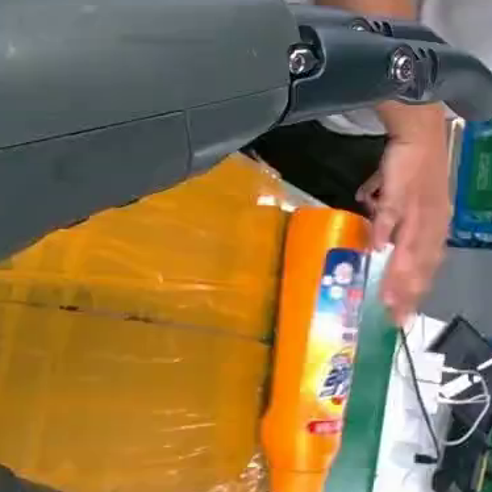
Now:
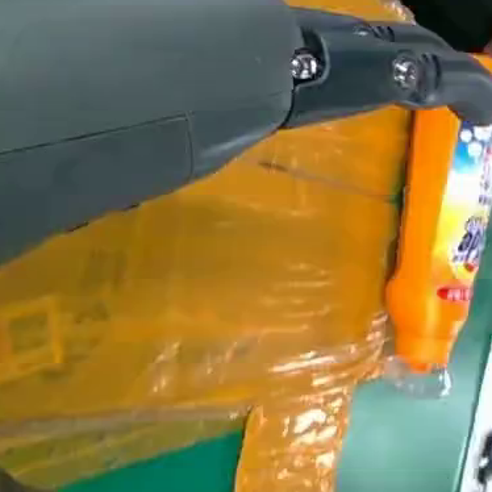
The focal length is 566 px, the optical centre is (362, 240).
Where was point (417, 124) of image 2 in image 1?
[286, 267]
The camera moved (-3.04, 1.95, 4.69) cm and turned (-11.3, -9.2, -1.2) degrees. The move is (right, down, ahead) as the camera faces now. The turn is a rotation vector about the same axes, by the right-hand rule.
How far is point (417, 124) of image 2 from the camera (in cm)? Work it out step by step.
Match in image 1: (286, 267)
Lens distortion: small
Corrected for the turn = (286, 267) rotated by (11.3, 9.2, 1.2) degrees = (378, 154)
Shift in x = 378 − 417 = -39 px
Pixels from centre = 378 − 362 = 16 px
Depth = (focal length × move right − pixels from centre × move ahead) ÷ shift = (566 × (-3.04) − 16 × 4.69) ÷ (-39) = (-1720.64 − 75.04) ÷ (-39) = -1795.68 ÷ (-39) = 46.0 cm
